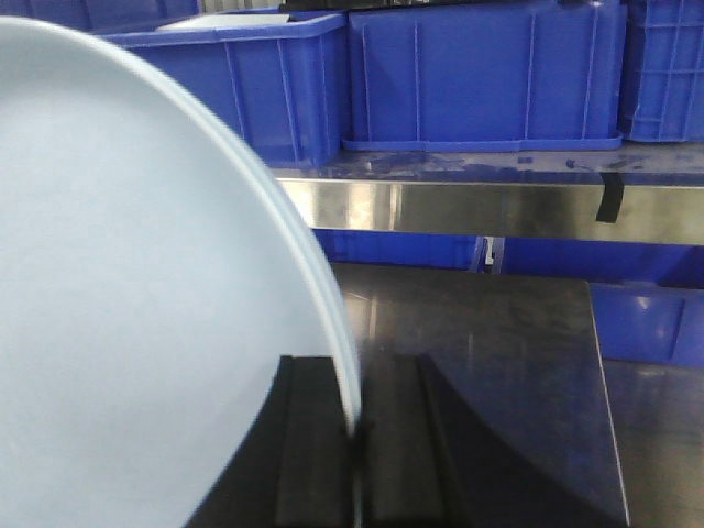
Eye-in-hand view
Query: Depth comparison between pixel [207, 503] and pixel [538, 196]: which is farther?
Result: pixel [538, 196]
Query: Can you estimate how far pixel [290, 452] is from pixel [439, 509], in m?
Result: 0.024 m
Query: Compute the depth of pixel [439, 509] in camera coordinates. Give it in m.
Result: 0.076 m
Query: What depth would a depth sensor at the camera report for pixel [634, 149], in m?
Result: 0.672 m
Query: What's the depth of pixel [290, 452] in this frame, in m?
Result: 0.085 m
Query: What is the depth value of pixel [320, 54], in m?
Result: 0.663 m
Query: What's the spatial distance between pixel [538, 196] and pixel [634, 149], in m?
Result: 0.221 m
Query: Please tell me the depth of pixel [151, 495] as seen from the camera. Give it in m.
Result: 0.146 m
